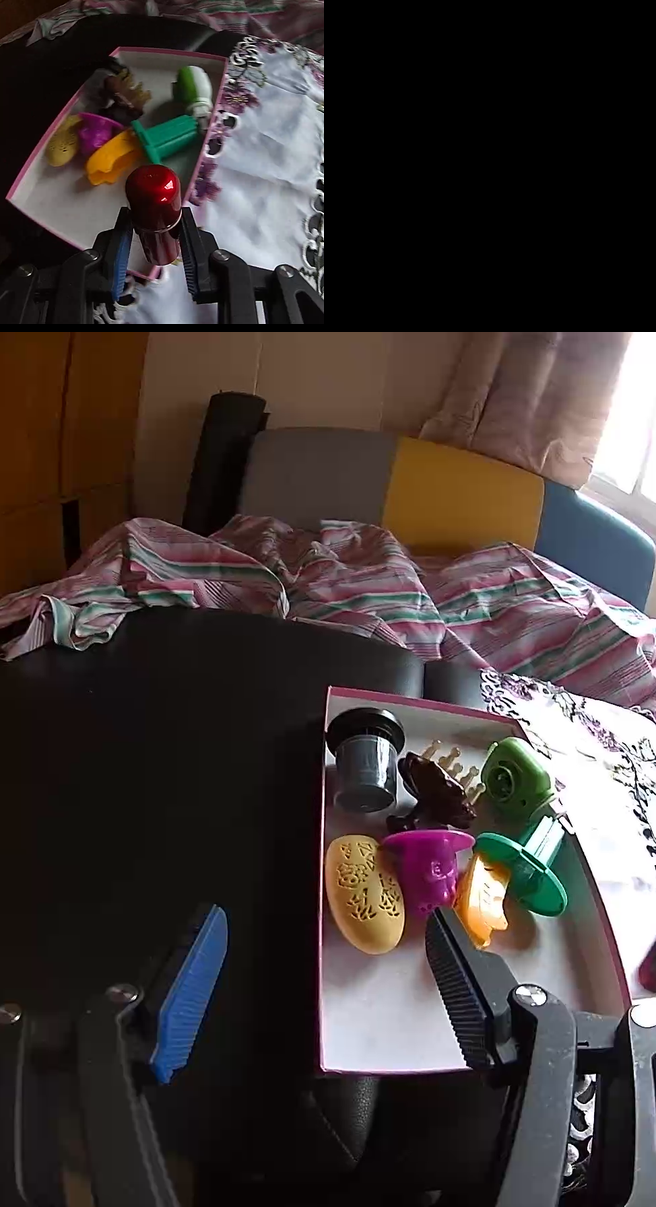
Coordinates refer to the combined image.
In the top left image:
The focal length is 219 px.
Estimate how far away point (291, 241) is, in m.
0.18
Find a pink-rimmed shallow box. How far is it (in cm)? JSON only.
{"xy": [41, 146], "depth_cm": 25.0}
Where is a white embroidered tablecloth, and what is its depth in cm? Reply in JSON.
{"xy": [320, 155], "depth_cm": 22.2}
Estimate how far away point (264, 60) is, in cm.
32.7
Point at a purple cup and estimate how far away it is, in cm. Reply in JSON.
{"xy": [96, 130], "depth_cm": 23.6}
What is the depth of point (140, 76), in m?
0.33
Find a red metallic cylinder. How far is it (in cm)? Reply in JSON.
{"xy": [154, 202], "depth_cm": 9.5}
